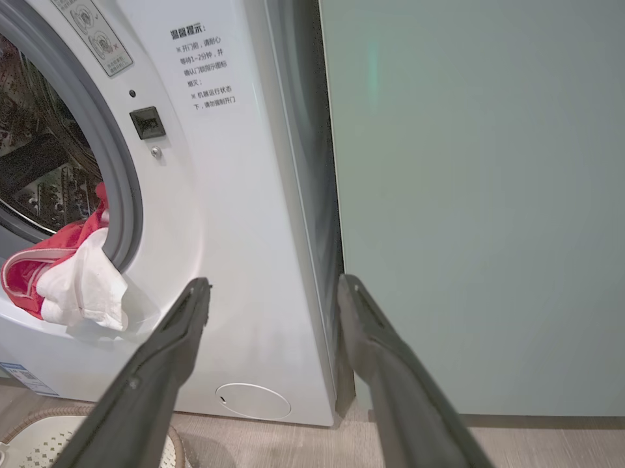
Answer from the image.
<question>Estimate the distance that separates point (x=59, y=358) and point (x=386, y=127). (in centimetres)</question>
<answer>approximately 55.6 centimetres</answer>
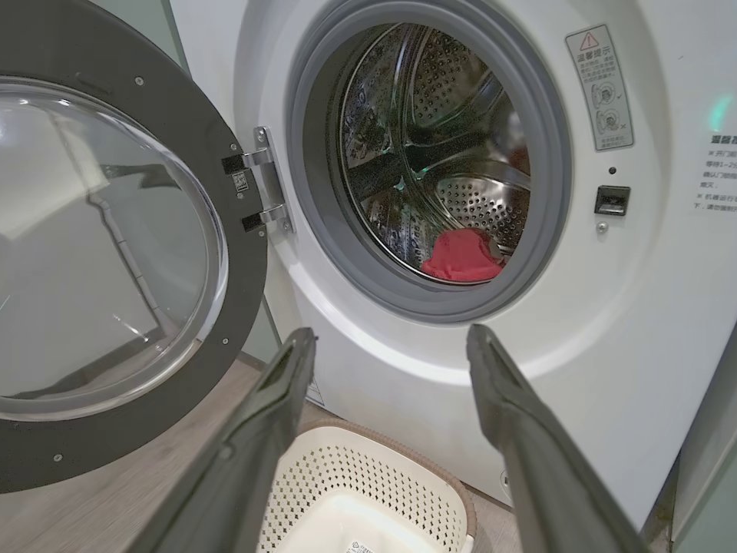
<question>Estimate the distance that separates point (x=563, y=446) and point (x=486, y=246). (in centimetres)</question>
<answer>approximately 47.8 centimetres</answer>
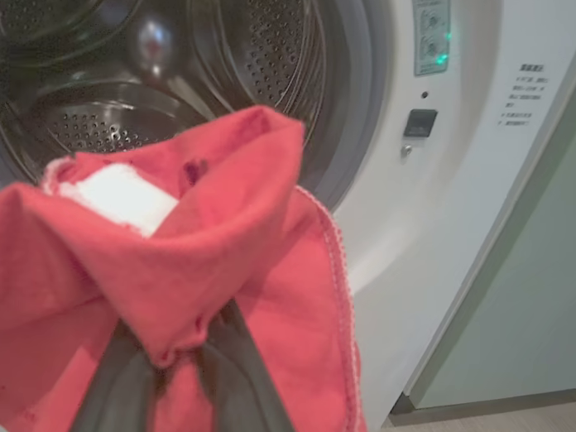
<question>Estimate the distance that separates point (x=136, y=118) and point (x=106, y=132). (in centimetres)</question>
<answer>approximately 2.7 centimetres</answer>
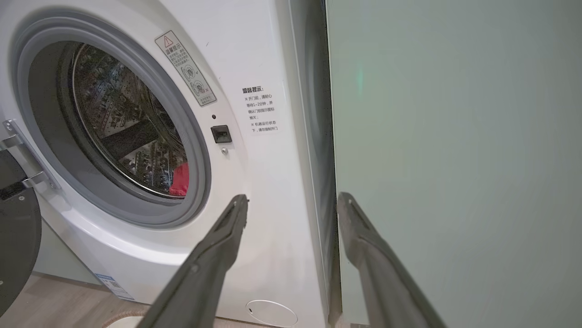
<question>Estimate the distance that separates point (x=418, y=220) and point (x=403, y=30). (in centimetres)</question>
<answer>approximately 21.3 centimetres</answer>
